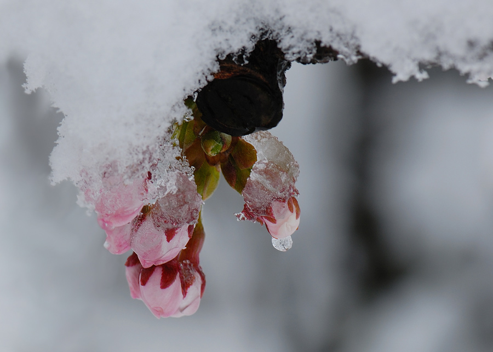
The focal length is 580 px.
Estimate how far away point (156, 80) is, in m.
0.069
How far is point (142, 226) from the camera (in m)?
0.083
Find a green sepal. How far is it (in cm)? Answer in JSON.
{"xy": [239, 165], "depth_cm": 9.0}
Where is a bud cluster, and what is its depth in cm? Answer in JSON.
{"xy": [179, 203], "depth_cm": 7.9}
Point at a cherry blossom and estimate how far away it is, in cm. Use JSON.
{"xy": [170, 281], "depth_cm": 9.8}
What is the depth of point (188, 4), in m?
0.069
